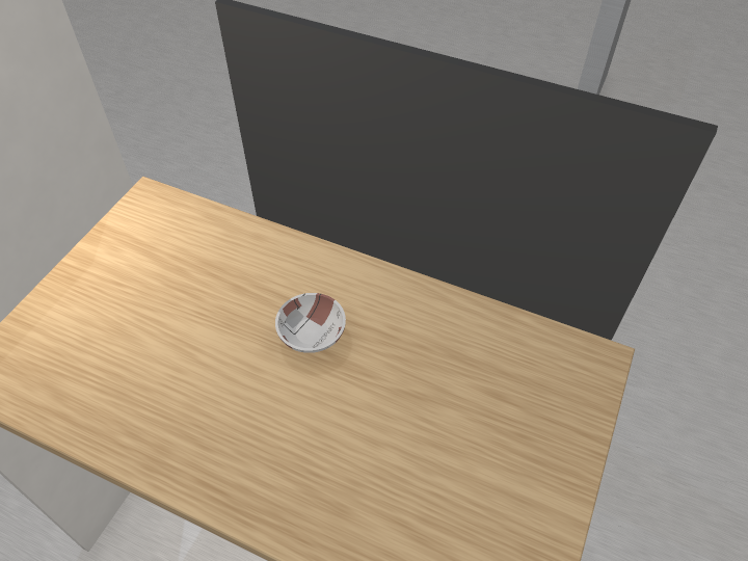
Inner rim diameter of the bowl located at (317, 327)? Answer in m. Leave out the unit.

0.100

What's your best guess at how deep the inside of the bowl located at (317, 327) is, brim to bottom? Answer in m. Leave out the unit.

0.028

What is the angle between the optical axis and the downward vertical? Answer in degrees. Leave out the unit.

38

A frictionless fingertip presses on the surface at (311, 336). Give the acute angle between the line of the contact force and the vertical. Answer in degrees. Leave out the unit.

0

